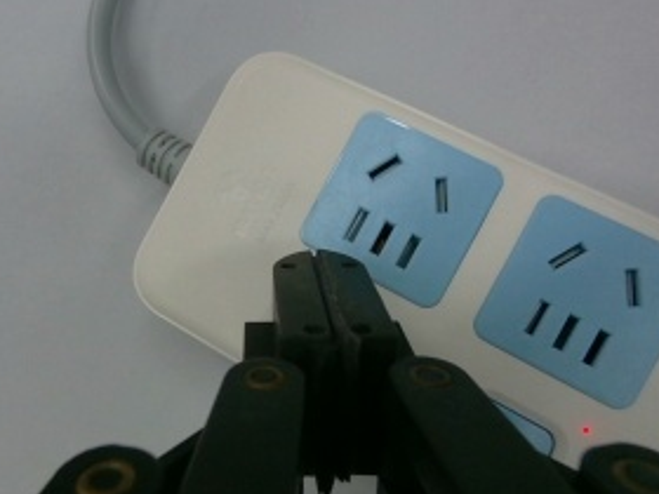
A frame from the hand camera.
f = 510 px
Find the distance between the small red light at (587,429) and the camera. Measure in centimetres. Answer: 10.8
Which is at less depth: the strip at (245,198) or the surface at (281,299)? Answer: surface at (281,299)
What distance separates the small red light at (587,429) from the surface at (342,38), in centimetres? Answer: 11.8
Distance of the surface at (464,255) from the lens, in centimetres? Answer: 11.3
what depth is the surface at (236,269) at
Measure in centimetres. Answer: 11.7
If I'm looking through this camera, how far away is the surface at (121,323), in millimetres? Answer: 147
